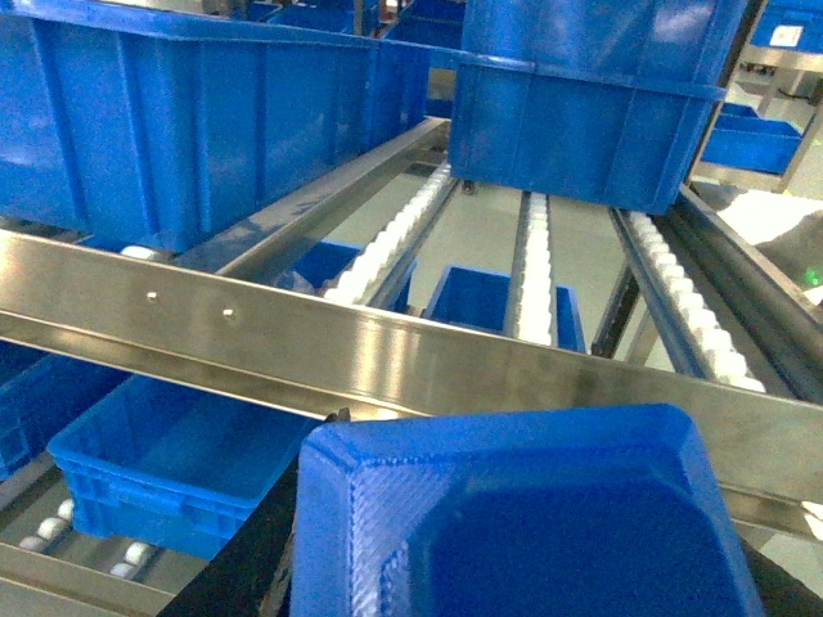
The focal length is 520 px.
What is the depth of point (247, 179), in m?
0.470
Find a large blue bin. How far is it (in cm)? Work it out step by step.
Position in the image: (584, 99)
Endpoints: (458, 75), (711, 108)
Apparent size = sqrt((711 - 458)^2 + (108 - 75)^2) = 255 px
Real size: about 32.3 cm
Distance from the camera = focal length * real size / apparent size = 520 * 32.3 / 255 = 65.9 cm
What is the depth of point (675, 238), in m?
0.725
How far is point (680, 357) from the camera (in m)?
0.434
